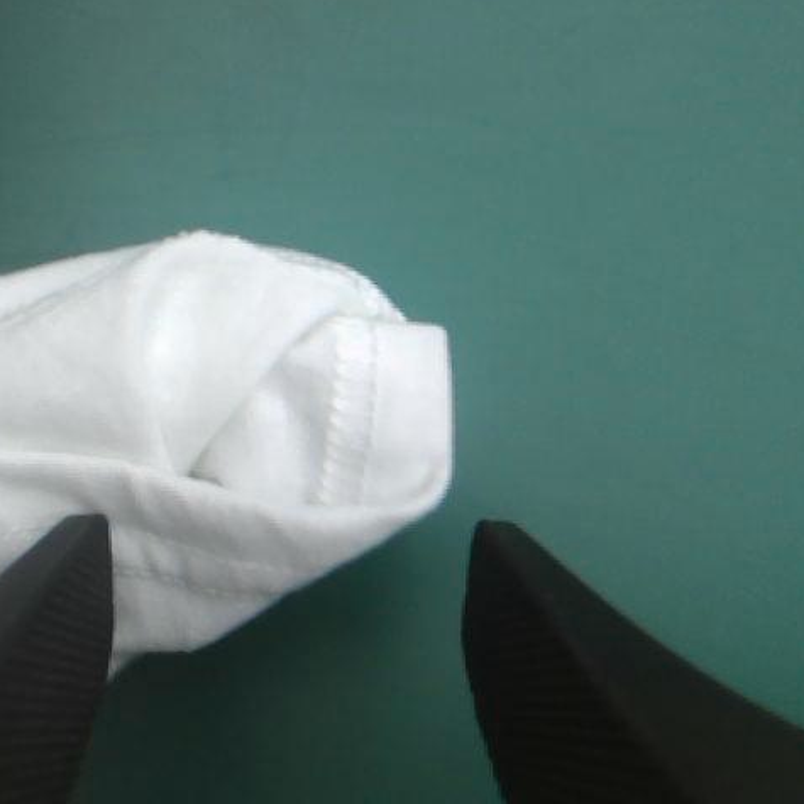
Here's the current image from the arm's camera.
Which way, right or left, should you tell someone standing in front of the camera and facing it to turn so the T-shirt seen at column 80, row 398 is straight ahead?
Right
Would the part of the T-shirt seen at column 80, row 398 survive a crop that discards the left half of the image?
No
